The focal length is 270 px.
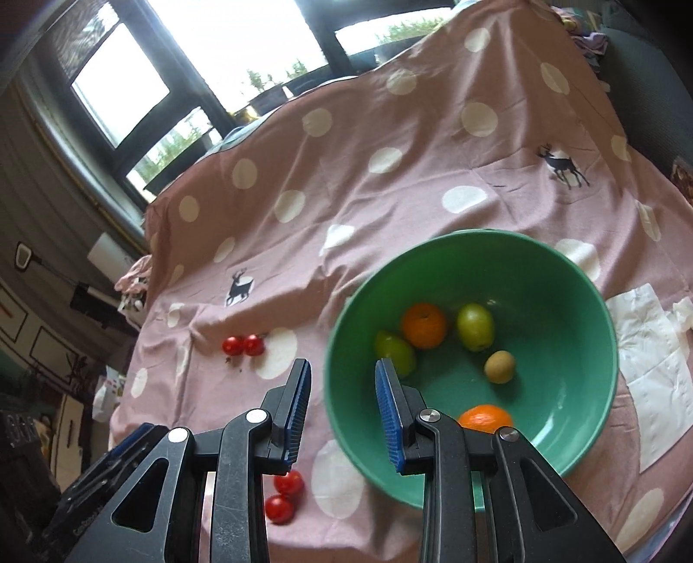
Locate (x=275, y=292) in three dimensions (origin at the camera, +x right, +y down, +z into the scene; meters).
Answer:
(-0.091, -0.005, 0.338)

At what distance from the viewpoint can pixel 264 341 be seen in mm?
340

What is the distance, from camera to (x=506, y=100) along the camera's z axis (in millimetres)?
302

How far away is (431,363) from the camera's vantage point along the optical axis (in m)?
0.225

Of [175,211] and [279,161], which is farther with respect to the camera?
[175,211]

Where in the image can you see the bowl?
(581,303)

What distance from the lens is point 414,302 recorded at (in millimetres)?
235

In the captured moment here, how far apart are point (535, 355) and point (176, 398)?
0.432 metres

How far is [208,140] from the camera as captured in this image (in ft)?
3.285

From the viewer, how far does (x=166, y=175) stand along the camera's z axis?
3.467 feet

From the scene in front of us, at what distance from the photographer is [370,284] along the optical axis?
0.217 metres

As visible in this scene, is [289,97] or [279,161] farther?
[289,97]

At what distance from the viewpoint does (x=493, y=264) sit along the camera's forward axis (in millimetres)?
201

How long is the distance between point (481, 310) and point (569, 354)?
8.7 cm

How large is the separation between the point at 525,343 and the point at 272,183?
20.86 inches

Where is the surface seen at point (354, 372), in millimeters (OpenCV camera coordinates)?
(7, 59, 205)

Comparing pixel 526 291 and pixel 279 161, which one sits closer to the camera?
pixel 526 291

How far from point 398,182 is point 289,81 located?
98.9cm
